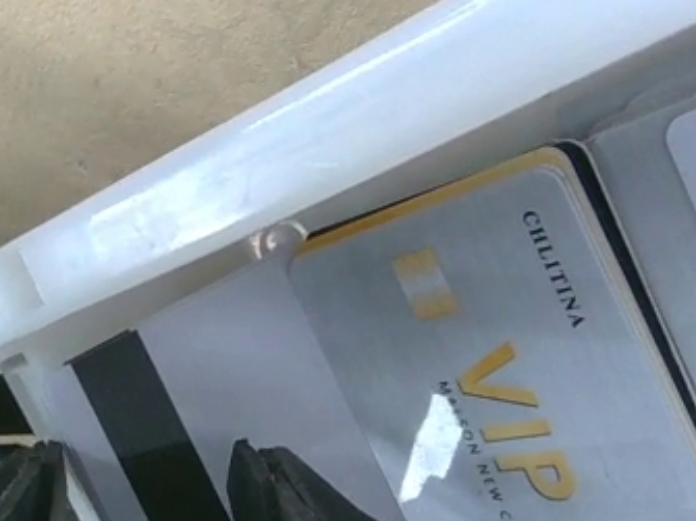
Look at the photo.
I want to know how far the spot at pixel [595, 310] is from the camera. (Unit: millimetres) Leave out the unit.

139

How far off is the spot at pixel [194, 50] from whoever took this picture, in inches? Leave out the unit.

6.7

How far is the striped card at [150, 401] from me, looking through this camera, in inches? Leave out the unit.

5.5

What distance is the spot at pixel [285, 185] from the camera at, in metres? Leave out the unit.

0.095

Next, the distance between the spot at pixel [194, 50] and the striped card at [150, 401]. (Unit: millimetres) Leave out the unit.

70

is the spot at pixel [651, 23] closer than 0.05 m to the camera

no

